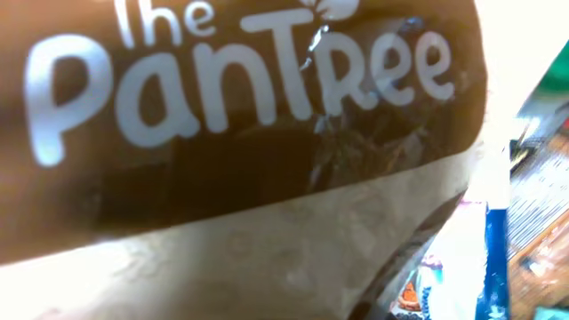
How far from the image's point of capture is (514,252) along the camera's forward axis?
248mm

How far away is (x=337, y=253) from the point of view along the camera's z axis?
0.211ft

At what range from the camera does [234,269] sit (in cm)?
5.6

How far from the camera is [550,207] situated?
23.8cm
